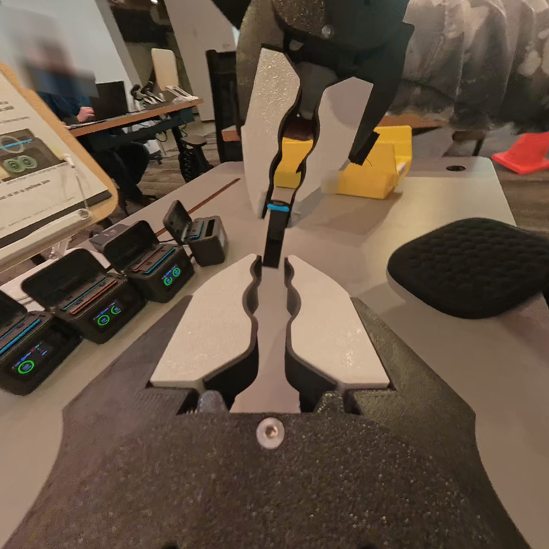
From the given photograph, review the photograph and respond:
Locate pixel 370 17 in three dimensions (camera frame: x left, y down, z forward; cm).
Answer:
(-5.0, -13.5, 12.1)

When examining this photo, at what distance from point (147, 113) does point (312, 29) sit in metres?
1.953

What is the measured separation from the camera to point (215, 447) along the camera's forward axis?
0.153ft

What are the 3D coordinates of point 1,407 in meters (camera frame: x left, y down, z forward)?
(0.283, 0.138, 0.239)

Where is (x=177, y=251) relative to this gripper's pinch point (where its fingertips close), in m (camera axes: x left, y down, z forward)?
(0.136, -0.023, 0.181)

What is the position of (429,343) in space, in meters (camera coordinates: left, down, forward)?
(-0.149, 0.066, 0.221)

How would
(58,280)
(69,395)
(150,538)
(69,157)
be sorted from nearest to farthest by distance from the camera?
(150,538) < (69,395) < (58,280) < (69,157)

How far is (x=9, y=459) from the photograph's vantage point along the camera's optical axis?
0.200m

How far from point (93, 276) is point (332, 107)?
338 mm

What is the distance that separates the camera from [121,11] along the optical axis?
15.107ft

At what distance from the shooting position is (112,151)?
183.4 cm

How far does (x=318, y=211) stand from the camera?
1.487ft

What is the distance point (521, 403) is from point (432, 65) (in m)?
0.276

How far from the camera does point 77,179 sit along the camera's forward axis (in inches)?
13.49

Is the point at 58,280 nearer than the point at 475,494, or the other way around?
the point at 475,494

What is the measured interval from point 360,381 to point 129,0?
7.891m

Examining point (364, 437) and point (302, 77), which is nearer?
point (364, 437)

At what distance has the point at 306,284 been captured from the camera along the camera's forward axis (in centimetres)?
10.1

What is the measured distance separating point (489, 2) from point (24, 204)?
508mm

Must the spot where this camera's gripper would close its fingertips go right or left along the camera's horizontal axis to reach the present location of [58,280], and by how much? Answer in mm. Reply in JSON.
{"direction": "left", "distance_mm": 257}

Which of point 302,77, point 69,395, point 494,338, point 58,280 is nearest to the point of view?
point 302,77

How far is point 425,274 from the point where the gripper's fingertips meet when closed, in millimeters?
212

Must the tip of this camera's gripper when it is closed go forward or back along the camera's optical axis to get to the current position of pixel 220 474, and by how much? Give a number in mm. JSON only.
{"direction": "back", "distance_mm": 101}

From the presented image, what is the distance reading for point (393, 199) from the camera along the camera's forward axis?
44.2 centimetres

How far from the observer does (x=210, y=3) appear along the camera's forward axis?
16.260 ft

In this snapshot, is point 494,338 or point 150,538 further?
point 494,338

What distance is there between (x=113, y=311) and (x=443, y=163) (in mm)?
707
